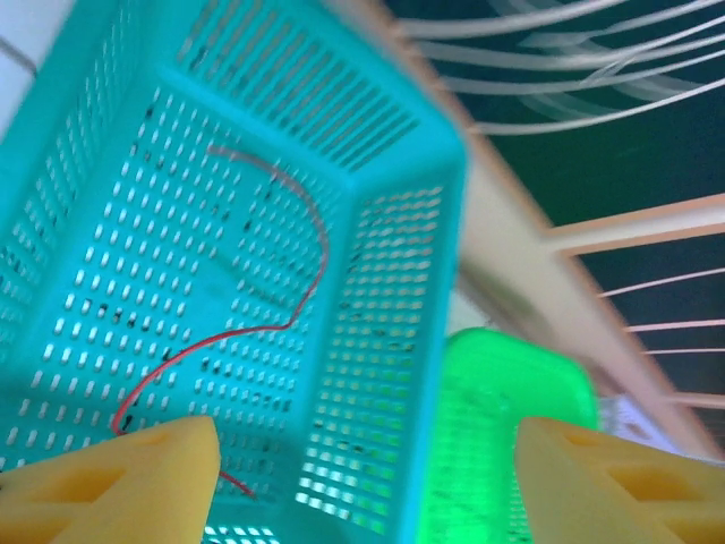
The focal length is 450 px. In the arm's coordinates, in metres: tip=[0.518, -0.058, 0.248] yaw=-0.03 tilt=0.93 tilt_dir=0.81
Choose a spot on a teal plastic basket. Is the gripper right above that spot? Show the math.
Teal plastic basket: at (385, 226)
Spot straight below the gripper: (105, 382)
Offset right in the picture ≈ 0.186 m
Offset up in the picture ≈ 0.122 m
Picture right, in the arm's axes = (cos(yaw), sin(yaw)) = (cos(-0.03), sin(-0.03)) = (1.000, -0.030)
Picture up, in the arm's axes = (-sin(yaw), cos(yaw)) = (0.030, 1.000)
Move = offset right × picture right + offset up × picture up = 0.186 × (1.000, -0.030) + 0.122 × (0.030, 1.000) = (0.190, 0.116) m
New position = tip + move = (0.518, -0.058) + (0.190, 0.116) = (0.708, 0.058) m
Distance to move = √(0.190² + 0.116²) = 0.223 m
Lined up (within 0.02 m)? 0.223 ≥ 0.02, so no
